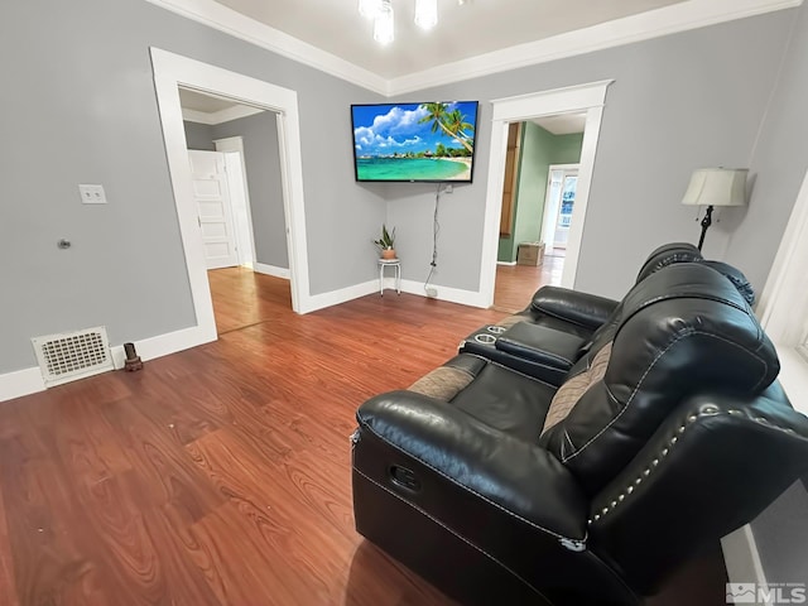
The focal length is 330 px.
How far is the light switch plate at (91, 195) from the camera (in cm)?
215.4
